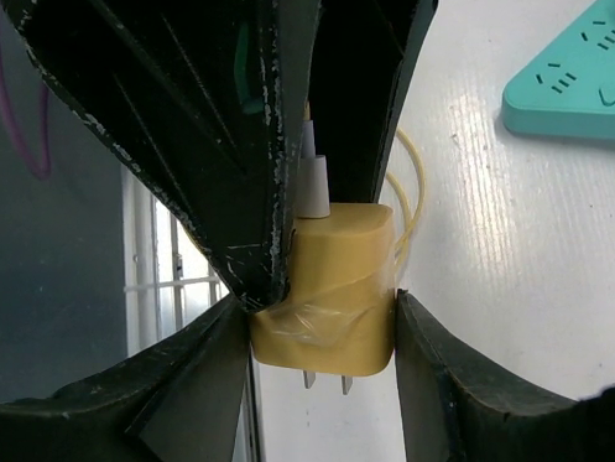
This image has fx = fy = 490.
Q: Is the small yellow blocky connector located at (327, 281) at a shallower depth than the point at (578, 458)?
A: nope
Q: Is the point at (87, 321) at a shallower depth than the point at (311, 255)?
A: nope
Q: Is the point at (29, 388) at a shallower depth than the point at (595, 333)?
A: nope
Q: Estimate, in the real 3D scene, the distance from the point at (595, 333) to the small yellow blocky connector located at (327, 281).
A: 265mm
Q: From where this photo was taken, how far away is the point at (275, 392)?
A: 351mm
